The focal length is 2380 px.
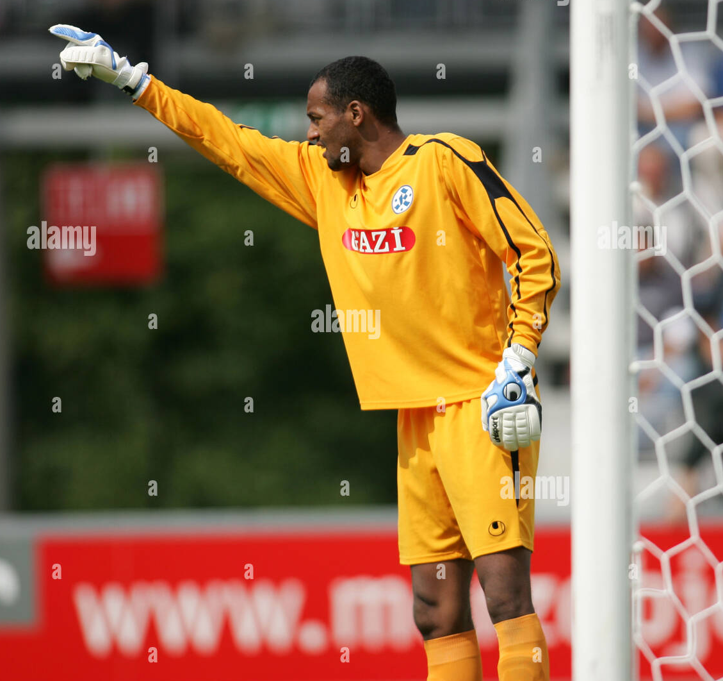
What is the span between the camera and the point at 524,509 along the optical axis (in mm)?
6016

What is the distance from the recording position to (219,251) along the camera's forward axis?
940 inches

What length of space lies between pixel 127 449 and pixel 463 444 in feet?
58.1

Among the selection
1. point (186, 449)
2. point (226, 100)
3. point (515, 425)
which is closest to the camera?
point (515, 425)

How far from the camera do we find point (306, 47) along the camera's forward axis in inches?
738

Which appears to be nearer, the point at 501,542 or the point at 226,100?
the point at 501,542

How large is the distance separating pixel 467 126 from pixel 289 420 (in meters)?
6.77

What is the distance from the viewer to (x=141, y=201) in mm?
18401

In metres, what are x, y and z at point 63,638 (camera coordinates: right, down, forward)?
(-1.41, 1.41, 11.23)

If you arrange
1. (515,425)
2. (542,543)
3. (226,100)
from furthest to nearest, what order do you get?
(226,100)
(542,543)
(515,425)

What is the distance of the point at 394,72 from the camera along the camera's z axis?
1856 centimetres

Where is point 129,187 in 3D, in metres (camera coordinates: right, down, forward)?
(-1.79, -1.17, 18.26)

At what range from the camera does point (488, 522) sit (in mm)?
5922

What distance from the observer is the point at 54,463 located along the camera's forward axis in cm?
2344

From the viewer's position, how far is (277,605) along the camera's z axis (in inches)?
441

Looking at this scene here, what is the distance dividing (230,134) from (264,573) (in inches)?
199

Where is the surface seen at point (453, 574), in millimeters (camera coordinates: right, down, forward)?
(240, 612, 6225)

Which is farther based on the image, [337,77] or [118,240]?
[118,240]

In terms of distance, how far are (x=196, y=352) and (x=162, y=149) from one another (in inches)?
175

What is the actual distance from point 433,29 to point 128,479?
268 inches

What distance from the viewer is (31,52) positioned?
18745mm

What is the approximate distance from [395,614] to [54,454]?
41.8 feet

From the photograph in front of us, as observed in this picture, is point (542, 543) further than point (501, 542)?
Yes
